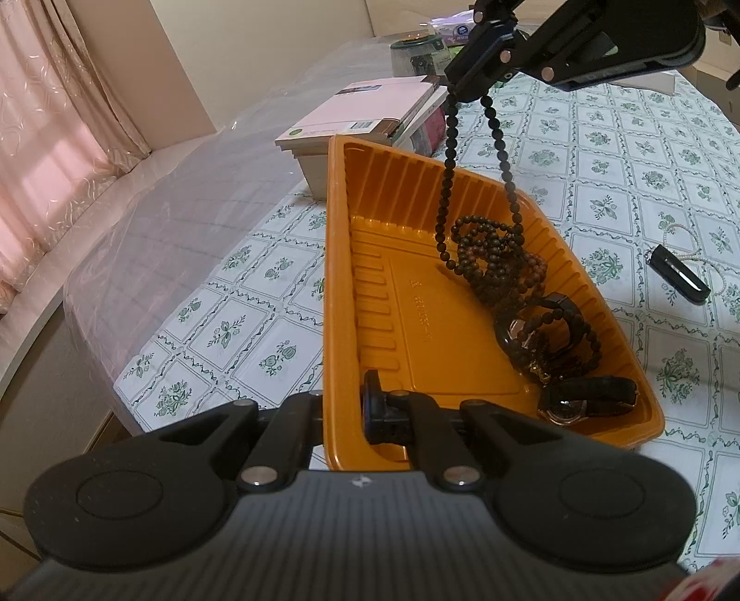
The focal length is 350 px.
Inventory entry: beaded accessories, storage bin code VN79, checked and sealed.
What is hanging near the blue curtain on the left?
The curtain is pink, not blue.
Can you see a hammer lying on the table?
No, I don't see a hammer on the table.
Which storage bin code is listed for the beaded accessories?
The storage bin code listed is VN79.
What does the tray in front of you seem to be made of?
The tray seems to be made of plastic.
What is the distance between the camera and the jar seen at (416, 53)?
51.8 centimetres from the camera.
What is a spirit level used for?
A spirit level is used to check whether a surface is perfectly horizontal or vertical.
